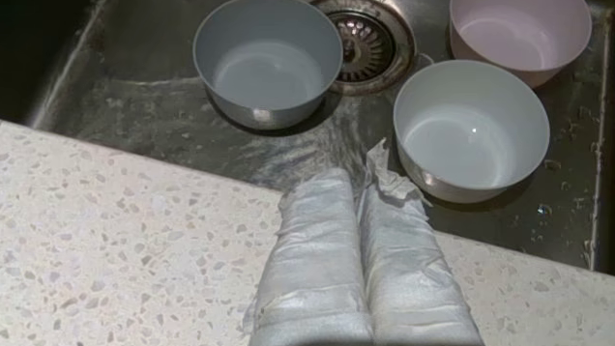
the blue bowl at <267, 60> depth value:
56.0 cm
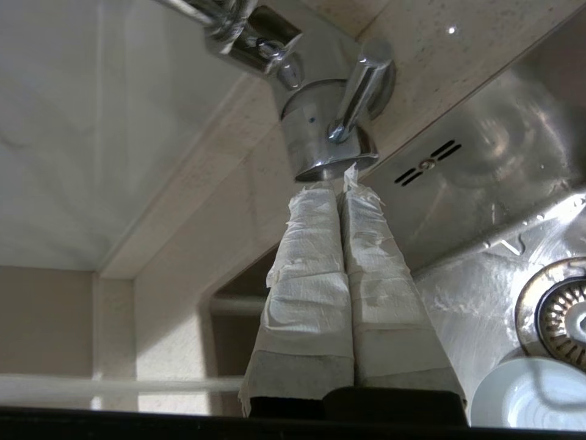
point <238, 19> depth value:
18.9 cm
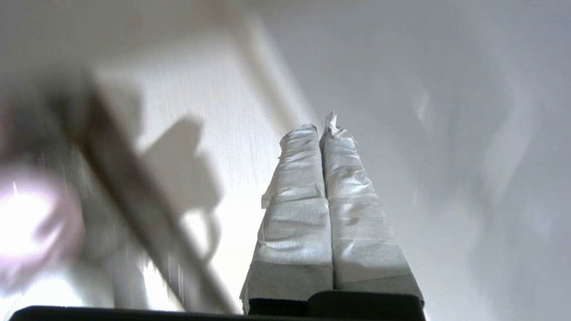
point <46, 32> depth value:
29.3 cm
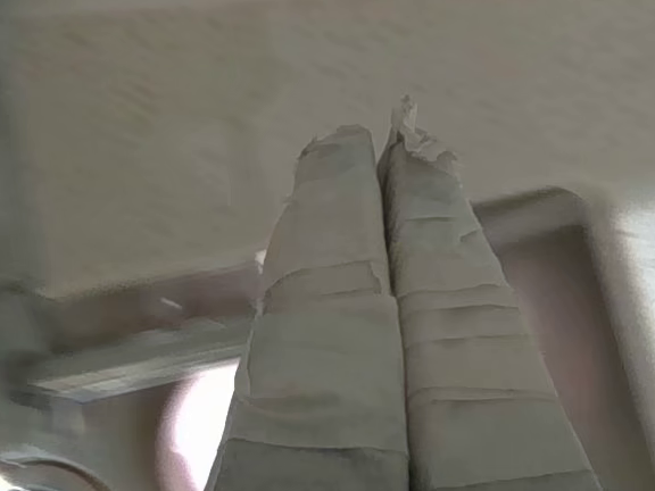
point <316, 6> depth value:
28.2 cm
